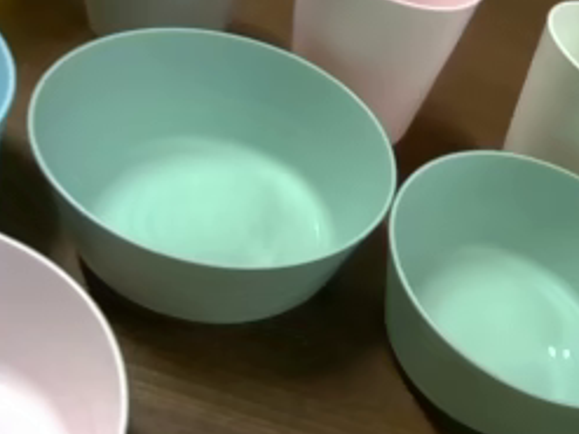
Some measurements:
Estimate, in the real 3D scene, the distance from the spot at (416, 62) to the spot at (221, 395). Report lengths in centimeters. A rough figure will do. approximately 15 centimetres
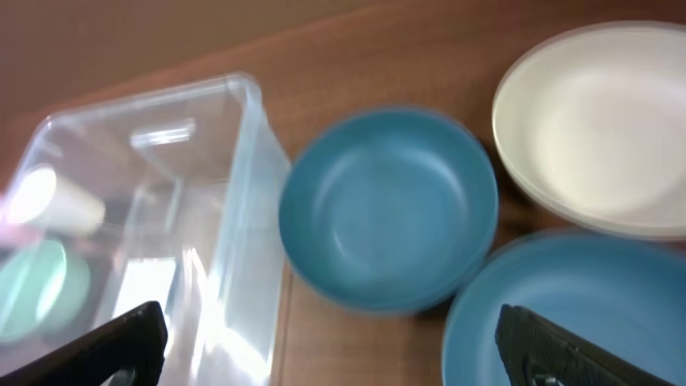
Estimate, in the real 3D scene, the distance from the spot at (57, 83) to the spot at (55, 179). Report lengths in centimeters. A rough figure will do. approximately 33 centimetres
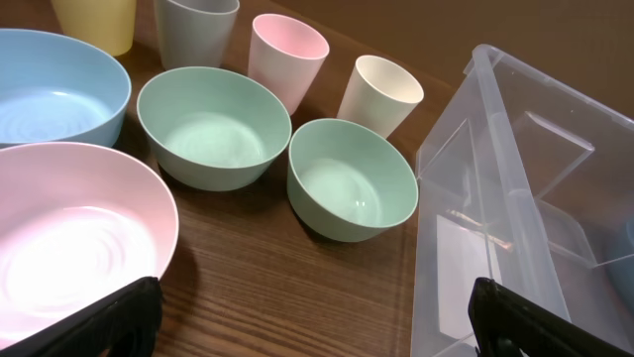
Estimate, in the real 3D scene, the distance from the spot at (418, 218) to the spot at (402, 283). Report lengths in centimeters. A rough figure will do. approximately 8 centimetres
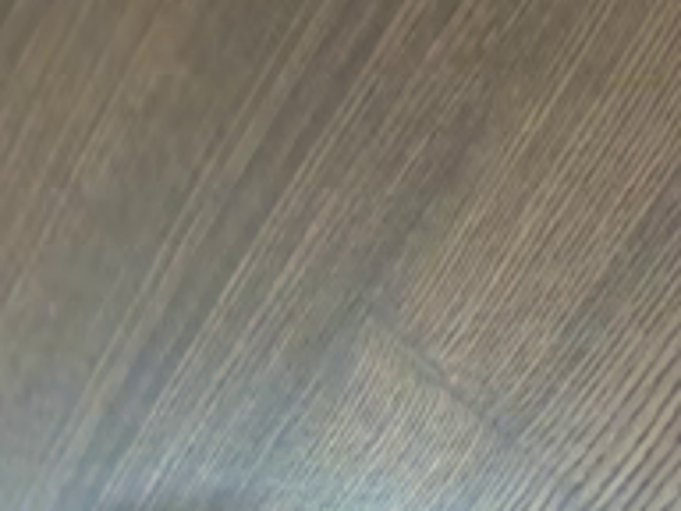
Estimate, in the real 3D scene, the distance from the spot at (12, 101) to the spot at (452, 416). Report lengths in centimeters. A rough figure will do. approximately 19 centimetres
